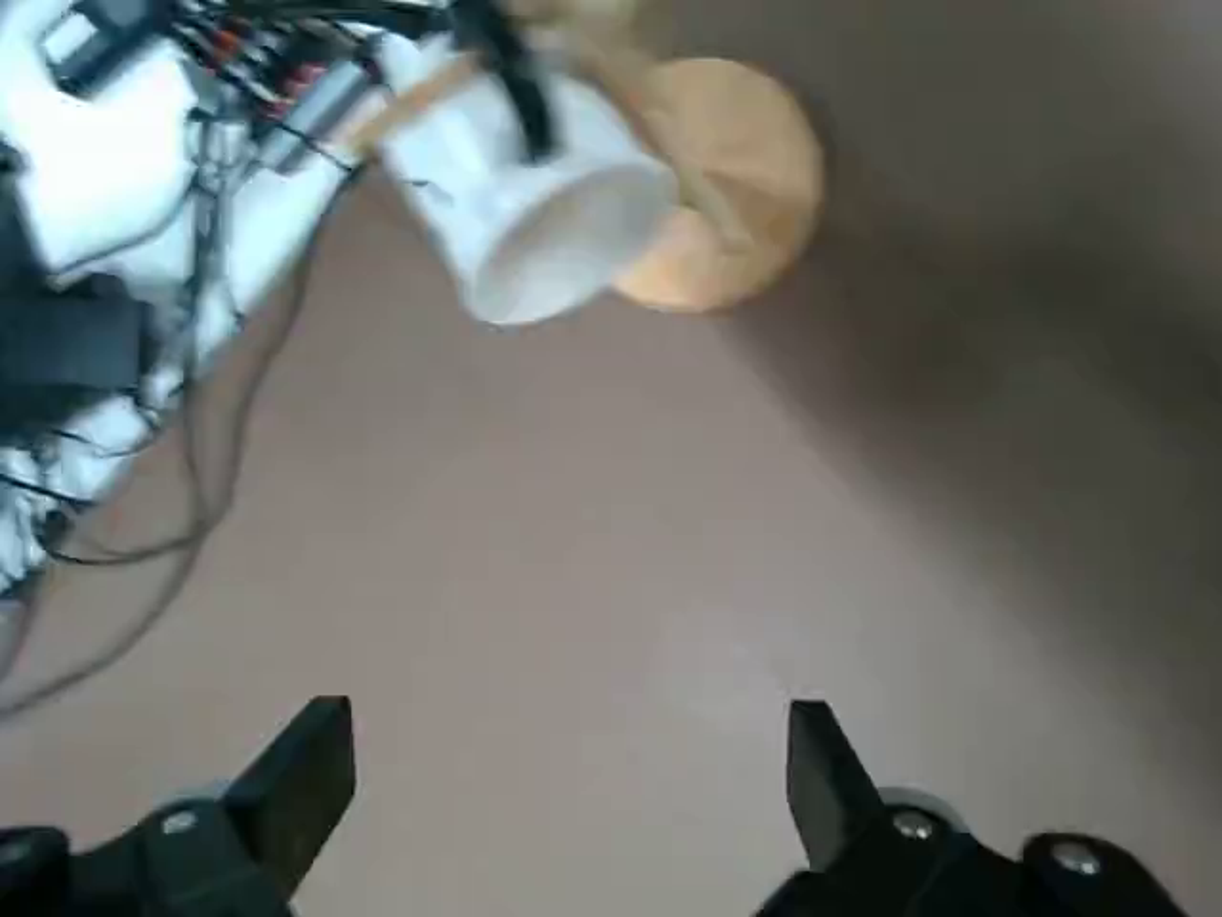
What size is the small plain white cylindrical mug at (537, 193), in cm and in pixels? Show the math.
Actual size ~ 10.0 cm
Edges: (466, 86), (602, 289)
Apparent size = sqrt((602 - 466)**2 + (289 - 86)**2) = 244 px
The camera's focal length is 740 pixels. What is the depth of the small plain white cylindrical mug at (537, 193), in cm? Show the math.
Distance from the camera = focal length * actual size / apparent size = 740 * 10.0 / 244 = 30.3 cm
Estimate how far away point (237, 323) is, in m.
0.538
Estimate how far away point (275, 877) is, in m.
0.110
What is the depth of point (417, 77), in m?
0.256
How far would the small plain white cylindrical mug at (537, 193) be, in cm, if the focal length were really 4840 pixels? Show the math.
Distance from the camera = focal length * actual size / apparent size = 4840 * 10.0 / 244 = 198.4 cm
